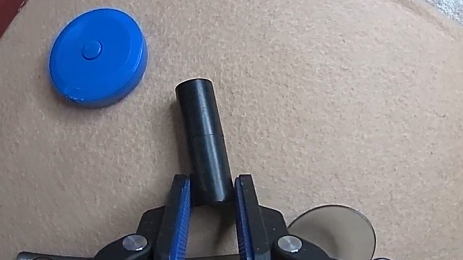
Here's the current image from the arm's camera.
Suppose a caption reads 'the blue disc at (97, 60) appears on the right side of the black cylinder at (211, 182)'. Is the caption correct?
no
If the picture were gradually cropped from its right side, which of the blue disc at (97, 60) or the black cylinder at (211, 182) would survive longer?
the blue disc
